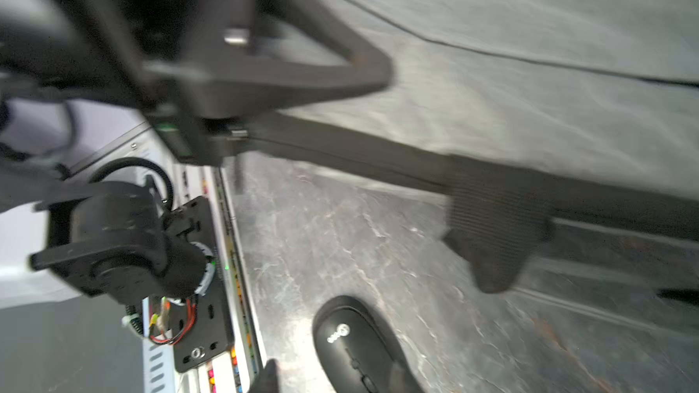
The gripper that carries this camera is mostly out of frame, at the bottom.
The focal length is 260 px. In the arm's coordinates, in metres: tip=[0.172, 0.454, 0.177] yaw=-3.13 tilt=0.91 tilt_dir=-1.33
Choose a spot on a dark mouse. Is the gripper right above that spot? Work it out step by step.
Dark mouse: at (354, 356)
Where the gripper would land: (377, 366)
Error right in the image ≈ -0.018 m
Error up in the image ≈ 0.007 m
Image right, in the arm's axes = (cos(yaw), sin(yaw)) = (cos(-3.13), sin(-3.13)) = (-1.000, -0.012)
Image up, in the arm's axes = (-sin(yaw), cos(yaw)) = (0.012, -1.000)
Move = error right × image right + error up × image up = -0.018 × (-1.000, -0.012) + 0.007 × (0.012, -1.000) = (0.018, -0.007) m
Goal = tip + move = (0.172, 0.454) + (0.018, -0.007) = (0.190, 0.447) m
Distance to move = √(0.018² + (-0.007)²) = 0.019 m
Lined up (within 0.02 m)? 0.019 < 0.02, so yes
